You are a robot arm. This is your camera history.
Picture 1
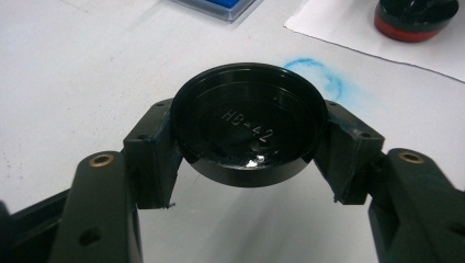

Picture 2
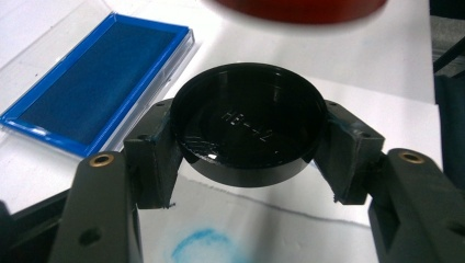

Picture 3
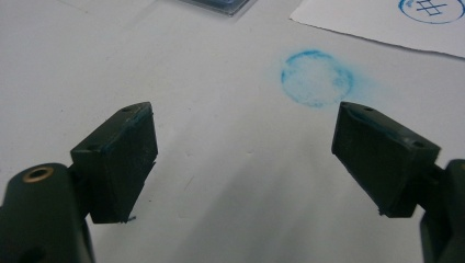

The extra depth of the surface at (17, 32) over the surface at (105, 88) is 6.2 cm.
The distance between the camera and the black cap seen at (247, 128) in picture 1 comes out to 10.1 cm.
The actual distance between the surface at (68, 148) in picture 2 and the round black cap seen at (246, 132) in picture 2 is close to 12.3 cm.
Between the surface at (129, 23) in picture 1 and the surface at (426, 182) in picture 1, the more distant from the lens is the surface at (129, 23) in picture 1.
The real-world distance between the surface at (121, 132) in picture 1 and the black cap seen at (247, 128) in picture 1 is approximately 10.7 cm.
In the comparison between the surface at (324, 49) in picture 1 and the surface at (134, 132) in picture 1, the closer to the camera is the surface at (134, 132) in picture 1.
